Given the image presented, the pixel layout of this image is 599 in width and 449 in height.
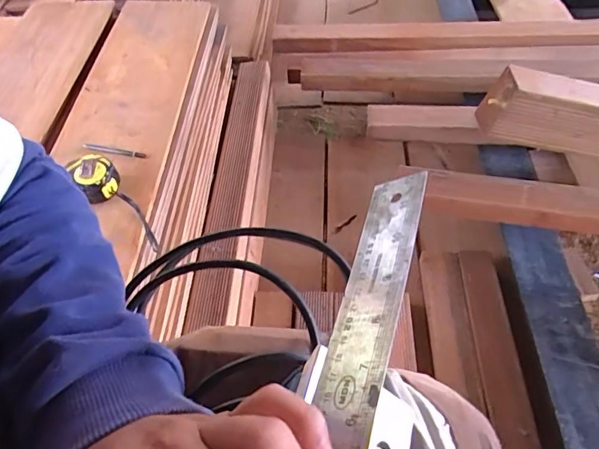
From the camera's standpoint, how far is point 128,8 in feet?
3.65

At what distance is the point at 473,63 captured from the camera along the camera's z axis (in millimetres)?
1137

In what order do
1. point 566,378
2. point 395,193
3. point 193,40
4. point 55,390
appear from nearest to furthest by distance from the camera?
point 55,390 < point 395,193 < point 566,378 < point 193,40

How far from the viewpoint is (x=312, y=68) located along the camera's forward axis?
1.14 metres

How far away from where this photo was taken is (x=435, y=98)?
1.07m

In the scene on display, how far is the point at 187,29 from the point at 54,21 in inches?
12.33

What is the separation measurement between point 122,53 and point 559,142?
0.80m

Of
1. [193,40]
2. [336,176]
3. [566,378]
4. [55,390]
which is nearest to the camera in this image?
[55,390]

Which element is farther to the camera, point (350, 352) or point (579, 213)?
point (579, 213)

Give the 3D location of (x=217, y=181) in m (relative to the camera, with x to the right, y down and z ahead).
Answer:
(-0.183, -0.096, 1.072)

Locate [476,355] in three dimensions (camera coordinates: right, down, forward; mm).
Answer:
(301, 223, 815)

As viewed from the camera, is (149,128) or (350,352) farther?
(149,128)

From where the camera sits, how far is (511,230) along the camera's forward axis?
0.89 m

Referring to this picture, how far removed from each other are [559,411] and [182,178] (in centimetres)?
70.8

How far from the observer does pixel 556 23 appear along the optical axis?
123.7 centimetres

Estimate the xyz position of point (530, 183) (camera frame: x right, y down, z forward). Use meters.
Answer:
(0.401, -0.071, 0.836)

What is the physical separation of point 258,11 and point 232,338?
4.811ft

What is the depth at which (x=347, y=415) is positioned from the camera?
0.20 metres

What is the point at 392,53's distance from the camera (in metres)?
1.24

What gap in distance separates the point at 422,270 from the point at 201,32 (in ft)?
2.24

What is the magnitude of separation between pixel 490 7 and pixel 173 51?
1.06 meters

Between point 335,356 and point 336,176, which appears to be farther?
point 336,176

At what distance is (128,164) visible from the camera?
0.75m
